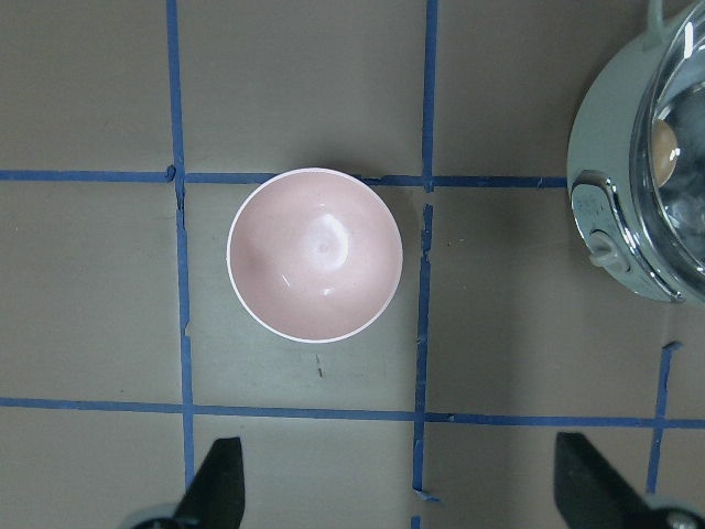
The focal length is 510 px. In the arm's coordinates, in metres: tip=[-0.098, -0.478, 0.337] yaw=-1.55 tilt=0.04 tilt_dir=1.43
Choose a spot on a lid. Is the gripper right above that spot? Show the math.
Lid: at (669, 127)
Where the gripper would land: (384, 300)
Error right in the image ≈ 0.232 m
Error up in the image ≈ 0.135 m
Image right, in the arm's axes = (cos(yaw), sin(yaw)) = (cos(-1.55), sin(-1.55)) = (0.021, -1.000)
Image up, in the arm's axes = (-sin(yaw), cos(yaw)) = (1.000, 0.021)
Move = error right × image right + error up × image up = 0.232 × (0.021, -1.000) + 0.135 × (1.000, 0.021) = (0.140, -0.229) m
Target = tip + move = (-0.098, -0.478) + (0.140, -0.229) = (0.042, -0.707) m
Distance to move = √(0.140² + (-0.229)²) = 0.268 m
Lined up (within 0.02 m)? 0.268 ≥ 0.02, so no
